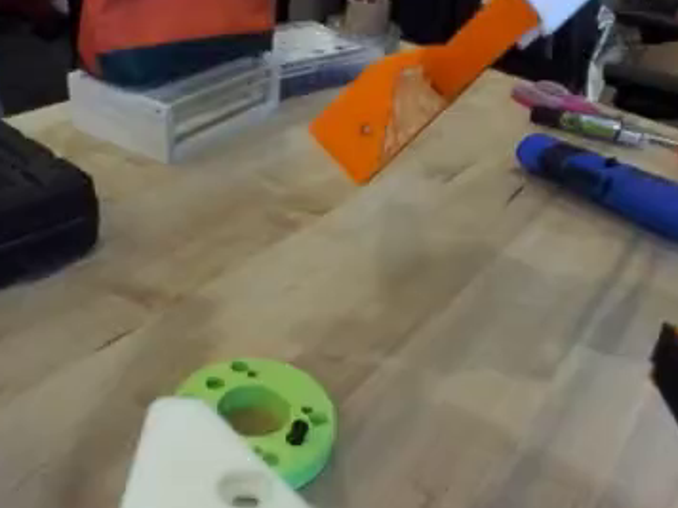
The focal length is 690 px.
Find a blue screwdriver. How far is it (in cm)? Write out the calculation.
Pixel: (663, 204)
Edges: (623, 214), (641, 170)
Apparent span = √((641 - 623)² + (214 - 170)²) = 48 px
True span ≈ 4.2 cm
Distance = focal length × true span / apparent span = 690 × 4.2 / 48 = 60.4 cm
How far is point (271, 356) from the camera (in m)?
0.429
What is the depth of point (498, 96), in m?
0.872
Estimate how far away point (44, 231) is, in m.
0.448
